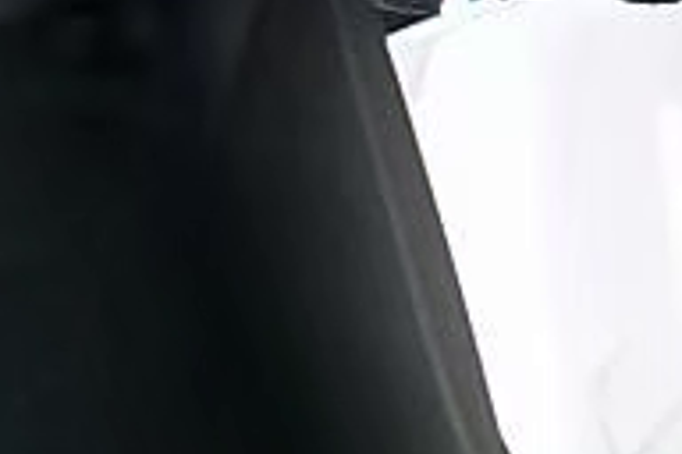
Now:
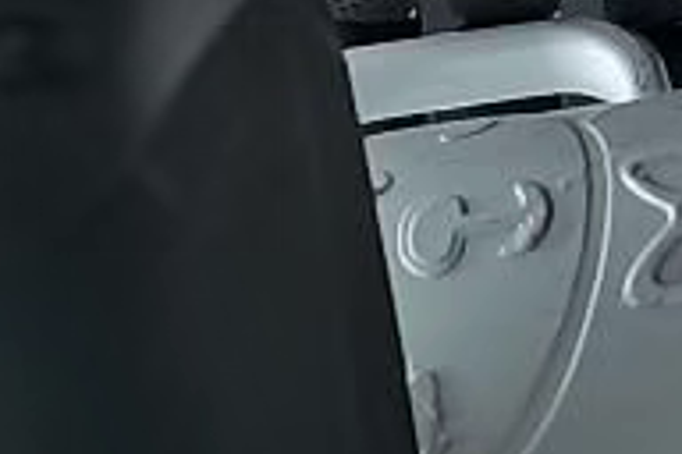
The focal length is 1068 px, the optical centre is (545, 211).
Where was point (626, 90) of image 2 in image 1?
out of view
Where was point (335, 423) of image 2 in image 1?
on the gripper
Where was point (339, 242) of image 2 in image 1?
on the gripper
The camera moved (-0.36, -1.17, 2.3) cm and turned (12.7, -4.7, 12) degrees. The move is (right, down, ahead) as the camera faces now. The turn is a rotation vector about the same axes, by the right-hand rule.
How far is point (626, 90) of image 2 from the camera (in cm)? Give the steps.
Same point in image 1: out of view, so can't triangulate
Depth ≈ 13.8 cm
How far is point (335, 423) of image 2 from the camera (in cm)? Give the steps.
Same point in image 1: it moves with the camera, so can't triangulate
Depth ≈ 6.2 cm
